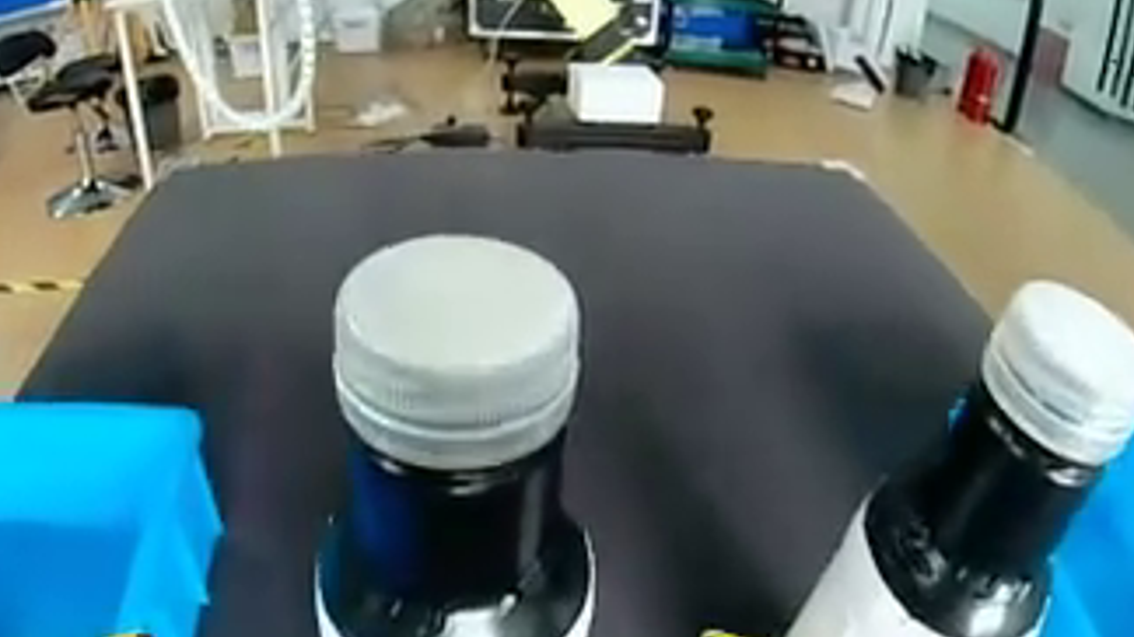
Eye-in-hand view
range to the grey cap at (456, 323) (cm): 11.2
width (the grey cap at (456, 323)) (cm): 3.7
